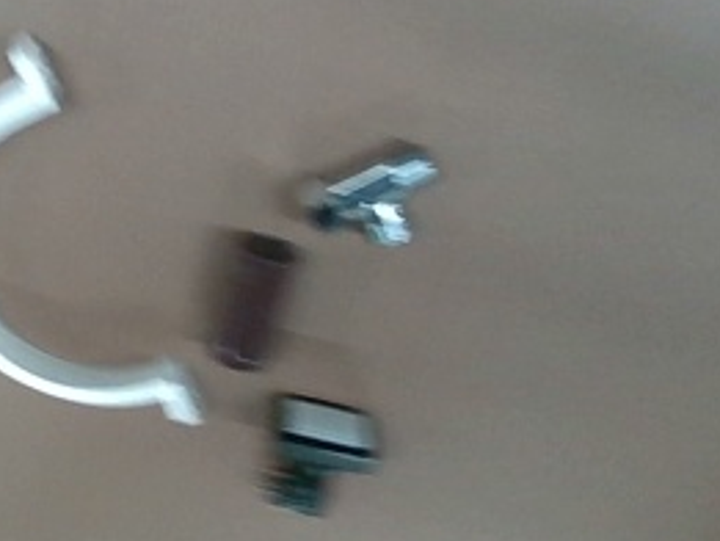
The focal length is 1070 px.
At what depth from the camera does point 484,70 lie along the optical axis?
490mm

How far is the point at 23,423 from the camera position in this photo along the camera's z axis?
544 millimetres

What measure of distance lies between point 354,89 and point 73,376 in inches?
7.81

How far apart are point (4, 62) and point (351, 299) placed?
201mm

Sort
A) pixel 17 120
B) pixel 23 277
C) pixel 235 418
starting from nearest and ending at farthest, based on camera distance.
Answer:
1. pixel 17 120
2. pixel 23 277
3. pixel 235 418

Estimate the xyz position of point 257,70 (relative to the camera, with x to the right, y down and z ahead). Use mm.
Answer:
(-47, -90, 479)

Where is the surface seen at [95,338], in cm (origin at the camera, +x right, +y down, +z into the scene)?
(-13.3, 3.4, 52.7)

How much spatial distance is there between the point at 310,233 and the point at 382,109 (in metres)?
0.069

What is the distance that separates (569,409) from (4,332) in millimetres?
290

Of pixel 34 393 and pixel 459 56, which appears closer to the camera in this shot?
pixel 459 56

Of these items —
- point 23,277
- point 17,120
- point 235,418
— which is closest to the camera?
point 17,120

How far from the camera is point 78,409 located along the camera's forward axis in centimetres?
54.4

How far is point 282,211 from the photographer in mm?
509

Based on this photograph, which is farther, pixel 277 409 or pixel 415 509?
pixel 415 509

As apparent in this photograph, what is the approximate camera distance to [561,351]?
0.555 meters

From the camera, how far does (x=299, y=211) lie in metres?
0.509

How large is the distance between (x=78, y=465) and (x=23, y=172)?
16.5 cm

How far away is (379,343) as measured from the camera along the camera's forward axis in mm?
543

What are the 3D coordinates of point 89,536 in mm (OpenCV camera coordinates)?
(-149, 146, 578)

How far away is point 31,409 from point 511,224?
0.260 meters

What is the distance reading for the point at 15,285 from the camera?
20.14 inches

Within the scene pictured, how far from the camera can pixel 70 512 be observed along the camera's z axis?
1.871 ft

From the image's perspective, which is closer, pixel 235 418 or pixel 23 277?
pixel 23 277
